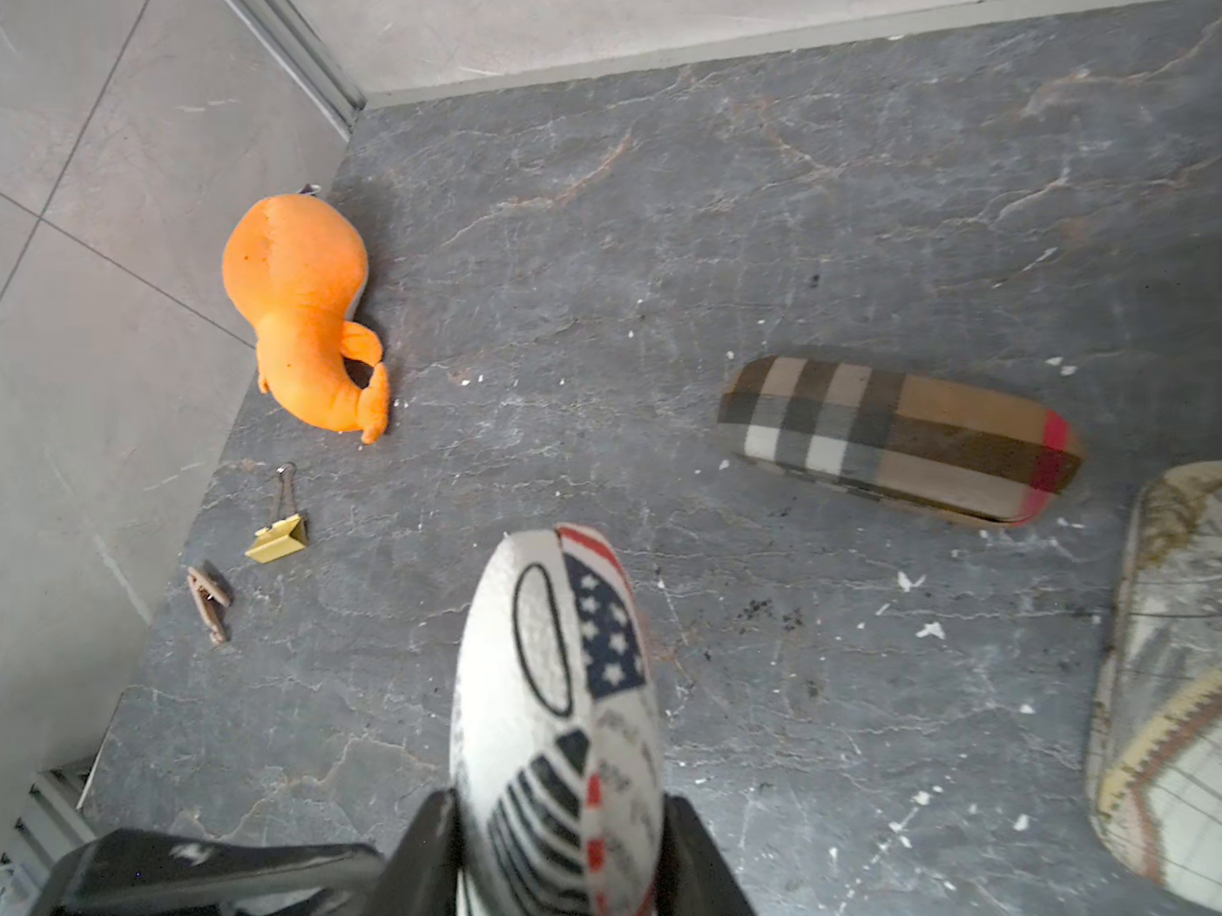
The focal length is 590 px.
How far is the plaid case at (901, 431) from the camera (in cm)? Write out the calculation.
True size ≈ 6.0 cm
Edge pixels: (885, 497), (915, 376)
Size in the image = √((915 - 885)² + (497 - 376)²) = 125 px
Depth = focal length · true size / size in the image = 590 · 6.0 / 125 = 28.3 cm
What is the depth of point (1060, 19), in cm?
34.1
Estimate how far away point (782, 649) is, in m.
0.32
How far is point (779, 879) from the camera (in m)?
0.29
